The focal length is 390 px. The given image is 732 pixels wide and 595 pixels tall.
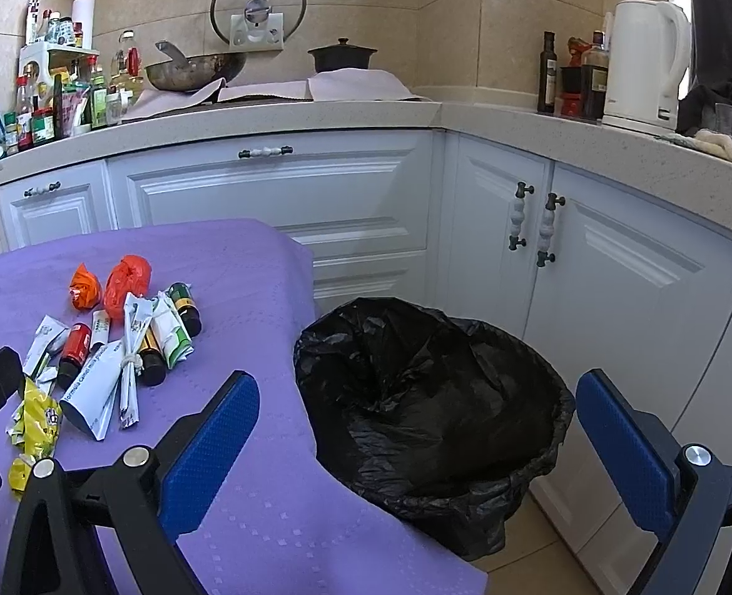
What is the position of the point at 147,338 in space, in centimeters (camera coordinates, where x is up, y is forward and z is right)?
(-3.5, 27.5, -17.7)

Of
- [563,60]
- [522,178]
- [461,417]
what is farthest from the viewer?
[563,60]

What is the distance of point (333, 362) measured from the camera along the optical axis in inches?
17.50

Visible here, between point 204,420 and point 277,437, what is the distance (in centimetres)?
14.4

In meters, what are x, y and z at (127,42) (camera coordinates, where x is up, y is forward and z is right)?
(0.695, 0.771, -0.722)

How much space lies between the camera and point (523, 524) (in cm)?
69.6

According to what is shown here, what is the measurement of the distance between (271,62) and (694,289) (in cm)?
135.1

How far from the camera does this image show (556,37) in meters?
0.806

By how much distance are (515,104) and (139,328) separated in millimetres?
1012

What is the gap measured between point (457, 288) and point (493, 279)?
0.174m

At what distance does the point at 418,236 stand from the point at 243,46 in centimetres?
87.5

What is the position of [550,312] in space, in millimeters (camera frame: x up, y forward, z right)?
(-28, 577, 297)

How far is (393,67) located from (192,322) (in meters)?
1.272

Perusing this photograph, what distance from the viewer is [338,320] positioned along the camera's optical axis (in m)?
0.455

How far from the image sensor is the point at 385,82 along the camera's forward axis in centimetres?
91.5

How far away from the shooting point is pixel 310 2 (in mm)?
1045

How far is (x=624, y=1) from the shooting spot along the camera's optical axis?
41.7 centimetres

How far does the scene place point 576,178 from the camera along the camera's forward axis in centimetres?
46.6

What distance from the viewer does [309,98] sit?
0.782 meters

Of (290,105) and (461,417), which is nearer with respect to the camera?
(461,417)

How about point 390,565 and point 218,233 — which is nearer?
point 390,565

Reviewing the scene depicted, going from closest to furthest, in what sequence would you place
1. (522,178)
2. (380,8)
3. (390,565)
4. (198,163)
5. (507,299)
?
(390,565) → (522,178) → (507,299) → (198,163) → (380,8)

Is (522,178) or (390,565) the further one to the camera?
(522,178)
